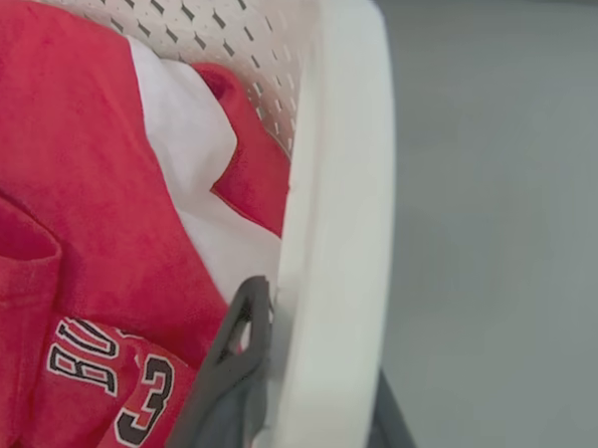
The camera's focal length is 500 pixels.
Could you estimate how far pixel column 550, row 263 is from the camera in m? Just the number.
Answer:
0.228
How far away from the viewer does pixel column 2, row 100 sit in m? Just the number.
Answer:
0.145
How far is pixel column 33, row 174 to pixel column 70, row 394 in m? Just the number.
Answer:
0.063
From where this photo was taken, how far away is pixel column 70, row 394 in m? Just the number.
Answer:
0.133
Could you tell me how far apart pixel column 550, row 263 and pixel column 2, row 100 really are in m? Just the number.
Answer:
0.226
